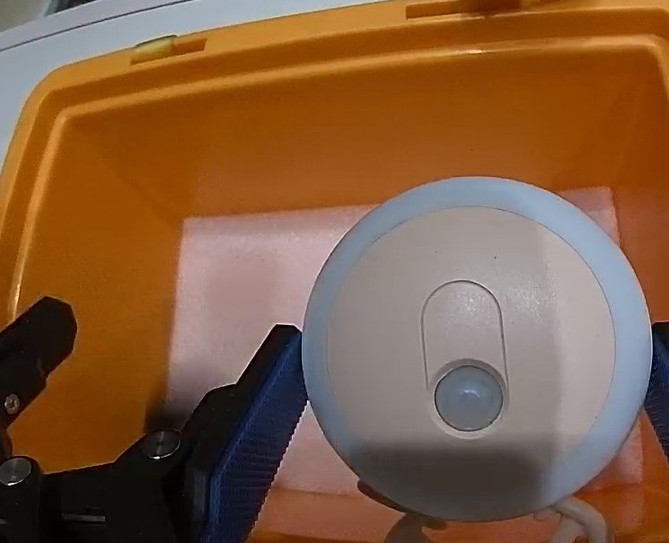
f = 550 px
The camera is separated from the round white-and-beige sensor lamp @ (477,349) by 9.2 centimeters.
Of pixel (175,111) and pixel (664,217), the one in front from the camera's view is pixel (664,217).
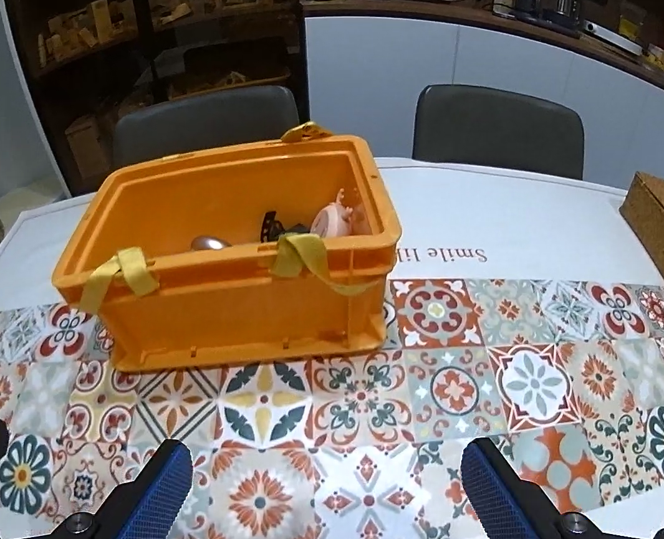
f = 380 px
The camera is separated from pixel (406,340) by 39.4 centimeters.
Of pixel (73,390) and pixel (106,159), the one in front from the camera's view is pixel (73,390).
